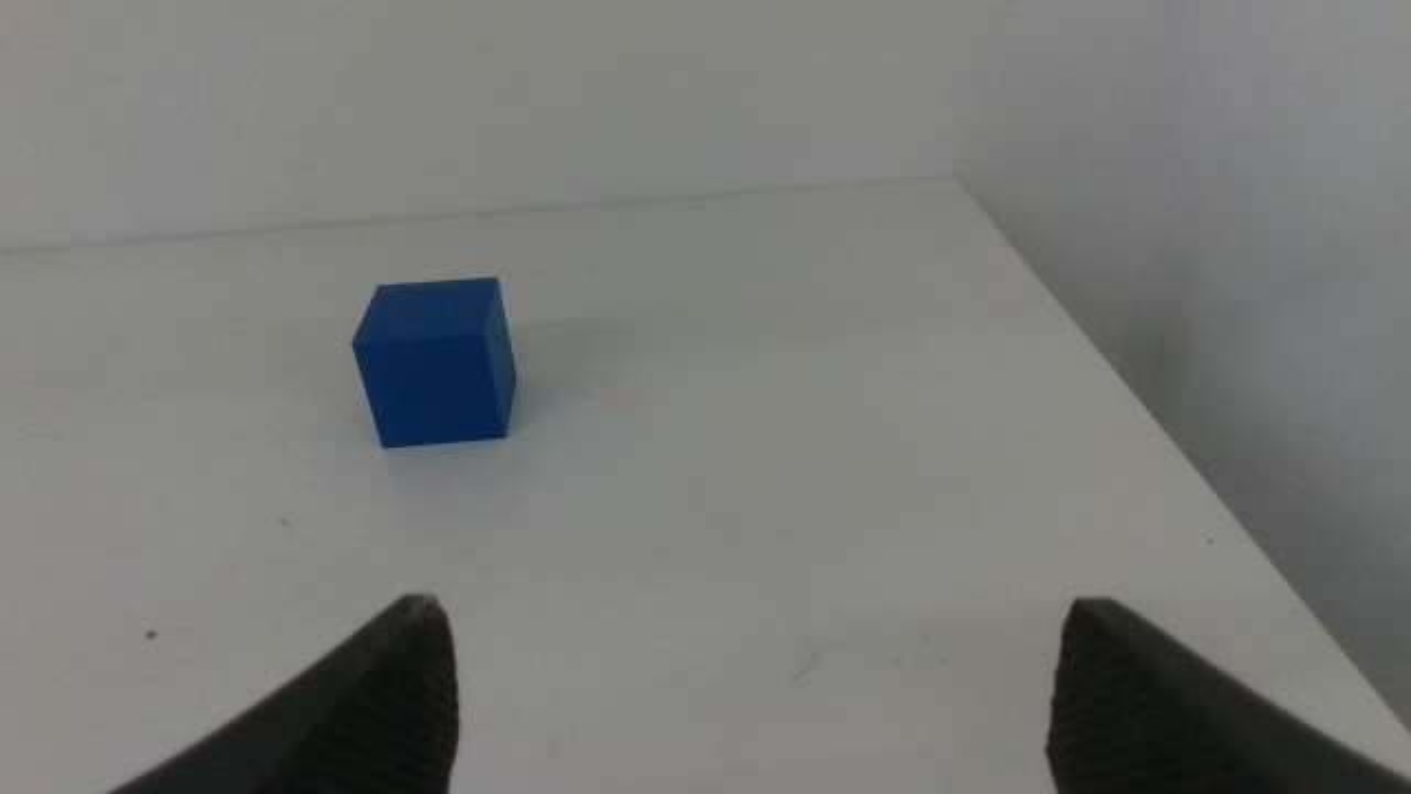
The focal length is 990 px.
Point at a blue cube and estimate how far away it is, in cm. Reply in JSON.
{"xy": [435, 358], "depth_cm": 39.0}
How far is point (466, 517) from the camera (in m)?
0.373
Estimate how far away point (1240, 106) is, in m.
0.552
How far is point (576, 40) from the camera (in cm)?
57.7
